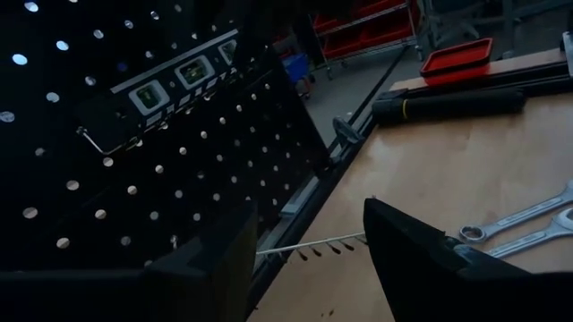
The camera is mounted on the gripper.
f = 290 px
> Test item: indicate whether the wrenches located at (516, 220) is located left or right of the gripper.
right
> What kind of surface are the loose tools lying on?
A wooden workbench top
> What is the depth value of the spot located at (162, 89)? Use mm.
268
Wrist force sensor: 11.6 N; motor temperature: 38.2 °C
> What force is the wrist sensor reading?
11.6 N
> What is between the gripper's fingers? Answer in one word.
Rack
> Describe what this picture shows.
A robot gripper's dark fingers reach around a thin pale rack with small prongs on a wooden workbench, with wrenches, a black flashlight-like tool, a red tray and a black pegboard holding a level nearby.
